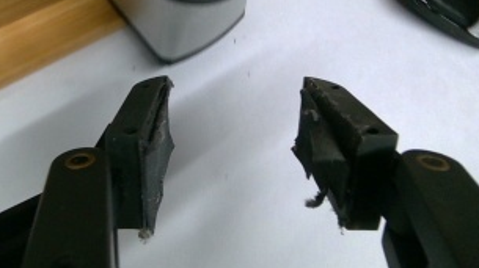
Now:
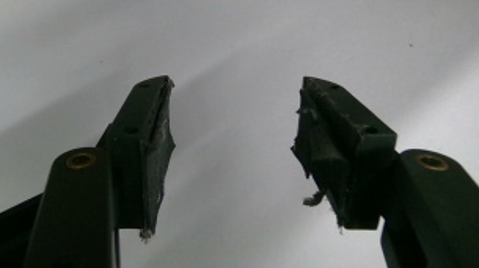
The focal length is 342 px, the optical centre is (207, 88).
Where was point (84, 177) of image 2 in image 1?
on the gripper
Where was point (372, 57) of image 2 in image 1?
hidden
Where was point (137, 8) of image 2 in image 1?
hidden
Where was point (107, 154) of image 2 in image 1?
on the gripper
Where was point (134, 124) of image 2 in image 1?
on the gripper
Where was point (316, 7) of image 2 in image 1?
hidden
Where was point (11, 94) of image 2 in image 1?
out of view
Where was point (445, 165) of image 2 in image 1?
on the gripper
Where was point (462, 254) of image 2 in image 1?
on the gripper
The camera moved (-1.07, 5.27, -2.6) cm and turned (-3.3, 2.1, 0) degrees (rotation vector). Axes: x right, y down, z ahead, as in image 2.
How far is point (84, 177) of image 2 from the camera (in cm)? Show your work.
Match in image 1: it moves with the camera, so can't triangulate
Depth by eye ≈ 6.6 cm
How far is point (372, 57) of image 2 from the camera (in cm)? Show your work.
Match in image 1: hidden, so can't triangulate
Depth by eye ≈ 20.3 cm
